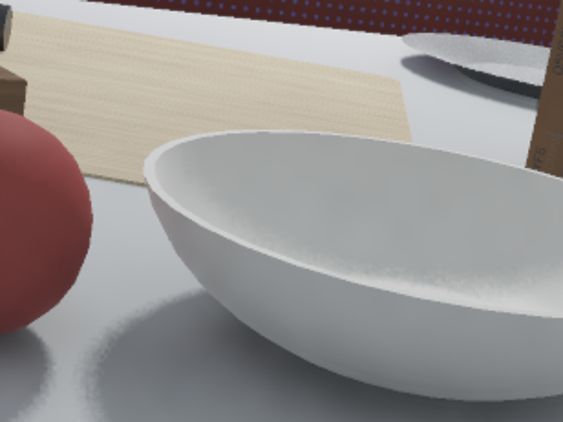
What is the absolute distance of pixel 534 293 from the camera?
0.39 meters

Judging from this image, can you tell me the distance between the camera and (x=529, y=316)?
269mm

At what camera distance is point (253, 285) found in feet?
0.95

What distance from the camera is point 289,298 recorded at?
28.4cm

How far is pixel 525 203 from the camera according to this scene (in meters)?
0.42

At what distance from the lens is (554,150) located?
0.59 metres

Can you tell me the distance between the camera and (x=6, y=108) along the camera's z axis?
1.619 ft

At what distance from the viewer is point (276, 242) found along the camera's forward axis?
395 mm

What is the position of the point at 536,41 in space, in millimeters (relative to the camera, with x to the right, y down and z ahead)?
(311, -207, 1445)

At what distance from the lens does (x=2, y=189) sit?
0.938ft
